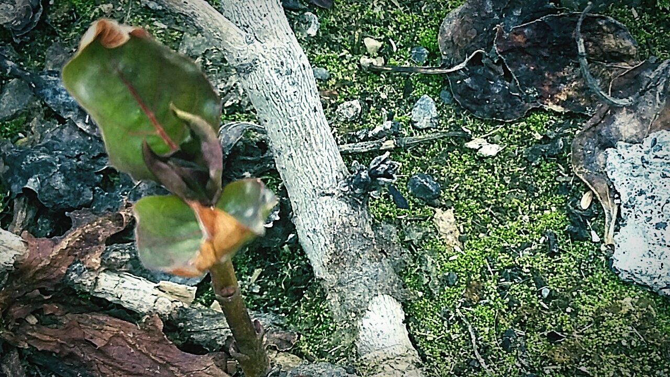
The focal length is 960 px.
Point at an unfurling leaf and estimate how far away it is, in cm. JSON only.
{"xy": [138, 94], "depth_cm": 22.0}
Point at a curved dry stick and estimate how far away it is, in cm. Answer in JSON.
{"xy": [425, 68], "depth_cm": 34.5}
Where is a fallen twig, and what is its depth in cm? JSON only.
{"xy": [397, 141], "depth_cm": 33.6}
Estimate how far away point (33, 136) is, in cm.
33.7
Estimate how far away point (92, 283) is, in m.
0.298
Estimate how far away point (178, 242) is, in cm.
21.9
